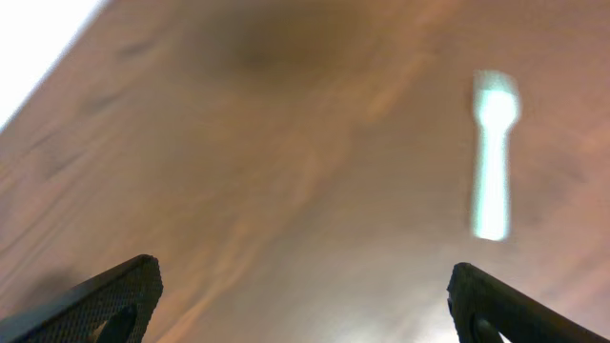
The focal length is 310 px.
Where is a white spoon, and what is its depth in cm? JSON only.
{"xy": [497, 95], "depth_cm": 29.2}
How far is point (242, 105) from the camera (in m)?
0.336
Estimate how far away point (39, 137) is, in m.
0.379
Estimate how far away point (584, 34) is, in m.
0.282
